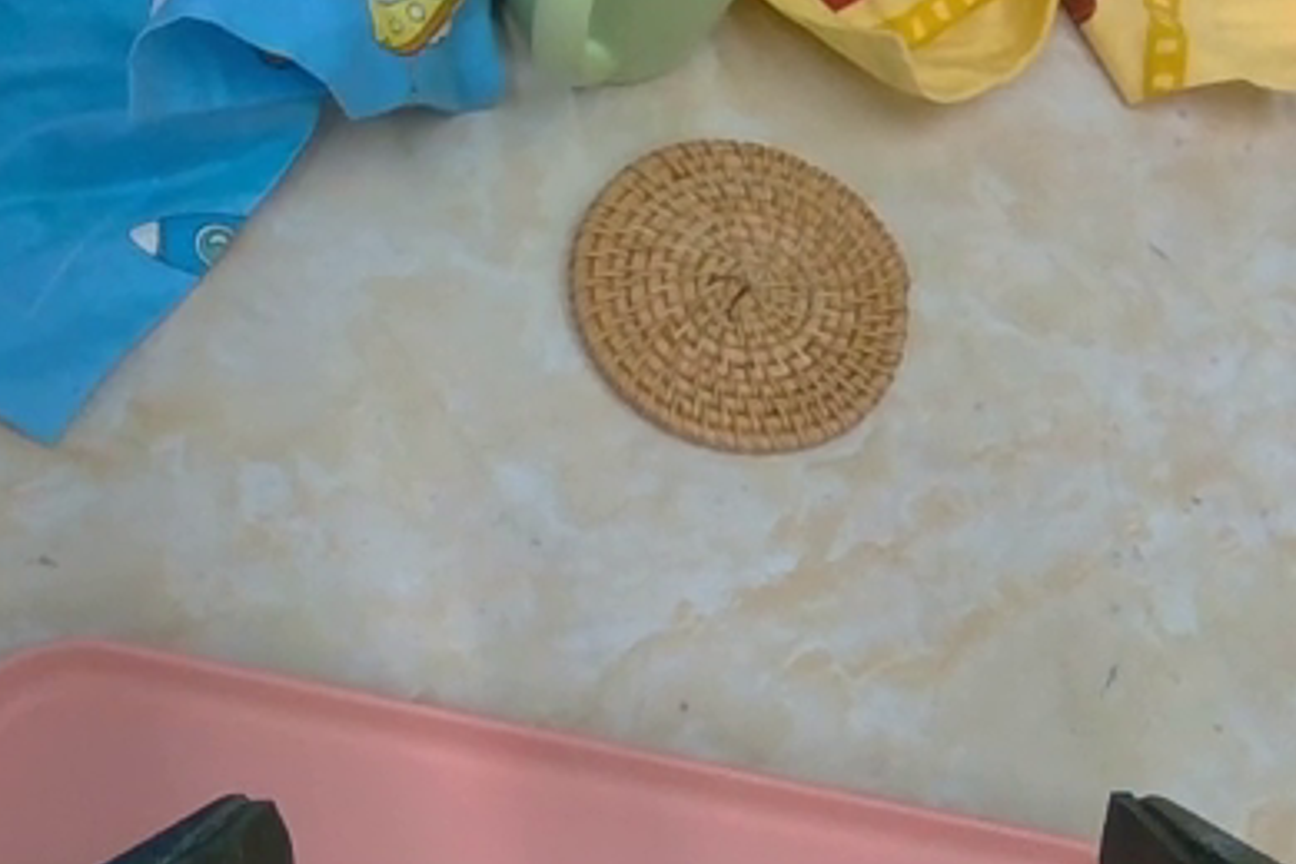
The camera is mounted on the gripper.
- required jaw opening for the woven coaster: 9.7 cm
